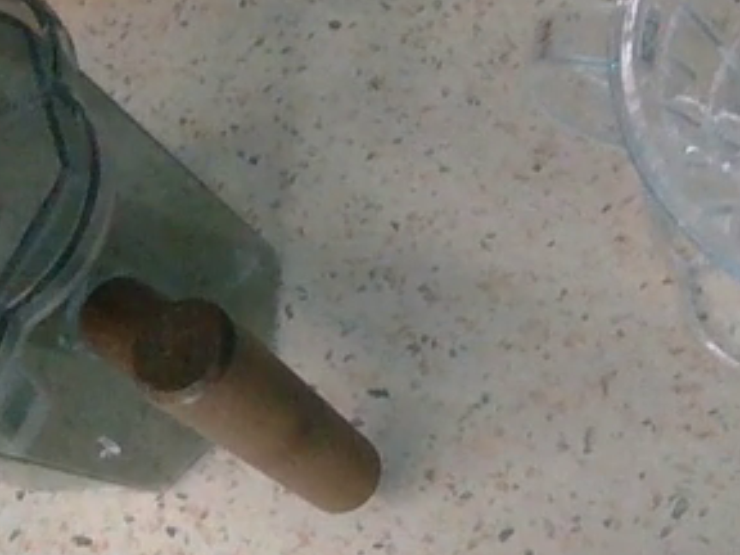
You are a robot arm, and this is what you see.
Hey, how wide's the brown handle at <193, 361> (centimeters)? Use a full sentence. For the brown handle at <193, 361>, the width is 1.8 cm.
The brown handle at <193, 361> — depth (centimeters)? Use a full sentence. Seen from the camera, the brown handle at <193, 361> lies at a depth of 16.3 cm.
